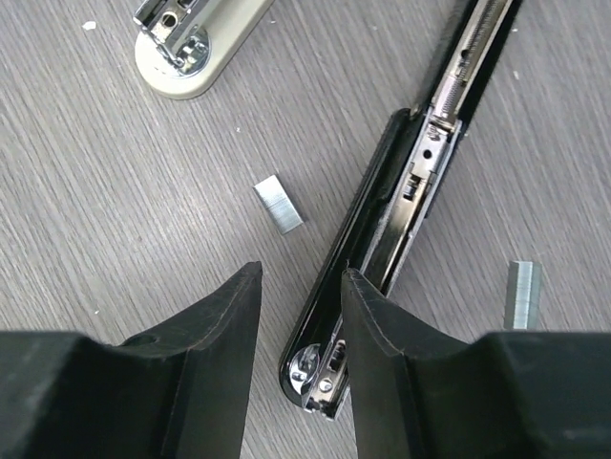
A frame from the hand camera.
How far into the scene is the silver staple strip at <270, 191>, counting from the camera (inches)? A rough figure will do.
Approximately 7 in.
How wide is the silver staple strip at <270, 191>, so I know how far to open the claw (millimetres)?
Something like 12 mm.
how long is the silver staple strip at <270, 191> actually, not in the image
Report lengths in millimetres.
Best guess, 27 mm.
